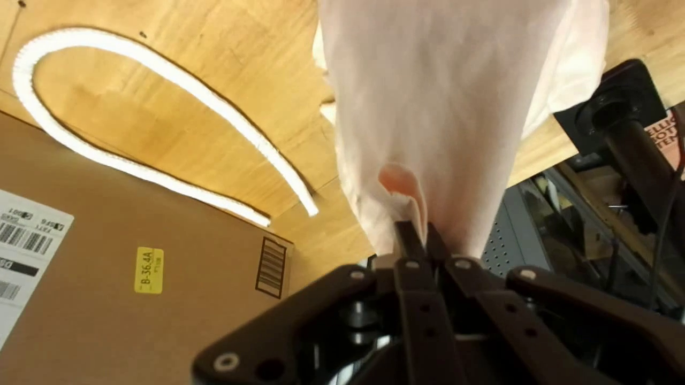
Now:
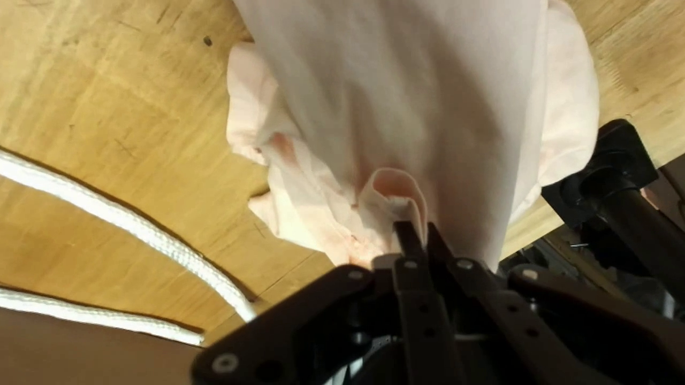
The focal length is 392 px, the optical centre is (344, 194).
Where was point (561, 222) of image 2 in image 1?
[575, 151]
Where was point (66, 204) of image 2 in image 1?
[187, 97]
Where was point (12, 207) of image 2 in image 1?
[151, 96]
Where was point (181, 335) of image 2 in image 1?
[254, 216]
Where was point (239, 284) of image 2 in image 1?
[303, 178]
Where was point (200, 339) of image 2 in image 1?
[267, 222]
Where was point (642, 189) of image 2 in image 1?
[654, 124]
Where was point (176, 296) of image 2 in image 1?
[254, 183]
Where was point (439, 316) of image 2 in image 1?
on the gripper
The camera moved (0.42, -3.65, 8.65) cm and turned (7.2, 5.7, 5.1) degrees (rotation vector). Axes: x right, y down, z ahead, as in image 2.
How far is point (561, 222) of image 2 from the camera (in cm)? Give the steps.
Same point in image 1: (575, 151)
Lens distortion: small
Without the rotation = (575, 151) rotated by (-7.2, -5.7, -5.1) degrees = (521, 184)
Shift in x = 521 - 561 = -40 px
Pixels from centre = 521 - 344 = 177 px
Depth = (focal length * move right - pixels from centre * move ahead) / shift = (392 * 0.42 - 177 * 8.65) / (-40) = (164.64 - 1531.05) / (-40) = -1366.41 / (-40) = 34.2 cm
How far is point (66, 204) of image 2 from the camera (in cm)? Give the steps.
Same point in image 1: (187, 97)
Lens distortion: small
Without the rotation = (187, 97) rotated by (-7.2, -5.7, -5.1) degrees = (137, 161)
Shift in x = 137 - 66 = 71 px
Pixels from centre = 137 - 344 = -207 px
Depth = (focal length * move right - pixels from centre * move ahead) / shift = (392 * 0.42 - (-207) * 8.65) / 71 = (164.64 - (-1790.55)) / 71 = 1955.19 / 71 = 27.5 cm
